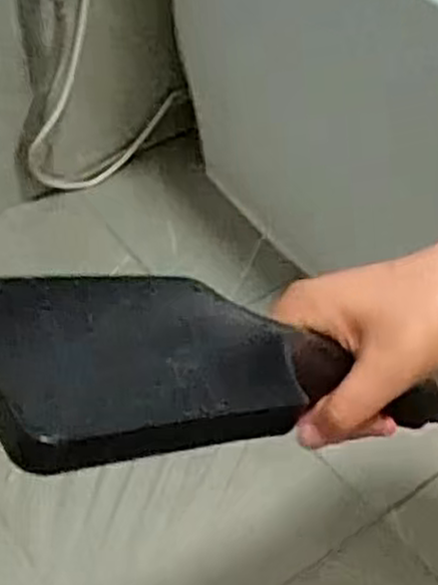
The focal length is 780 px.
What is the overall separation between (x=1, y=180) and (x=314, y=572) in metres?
0.63

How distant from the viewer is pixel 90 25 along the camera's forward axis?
96.6 centimetres

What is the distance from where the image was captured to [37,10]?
0.91 m

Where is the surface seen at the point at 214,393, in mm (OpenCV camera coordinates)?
(-1, 33, 248)

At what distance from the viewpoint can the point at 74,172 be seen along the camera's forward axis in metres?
1.07

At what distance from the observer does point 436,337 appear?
313 millimetres

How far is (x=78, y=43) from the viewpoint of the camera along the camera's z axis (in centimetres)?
96.5

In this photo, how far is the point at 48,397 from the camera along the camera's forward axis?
0.731 feet

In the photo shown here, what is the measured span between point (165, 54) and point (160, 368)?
2.844ft

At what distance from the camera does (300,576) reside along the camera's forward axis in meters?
0.72

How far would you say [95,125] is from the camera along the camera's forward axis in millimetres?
1057

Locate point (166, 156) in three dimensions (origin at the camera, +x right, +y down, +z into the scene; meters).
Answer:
(-0.075, -0.186, 1.138)

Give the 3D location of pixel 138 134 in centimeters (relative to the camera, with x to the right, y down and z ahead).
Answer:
(-11.0, -20.8, 110.0)

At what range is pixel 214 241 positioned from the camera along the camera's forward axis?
1063 mm
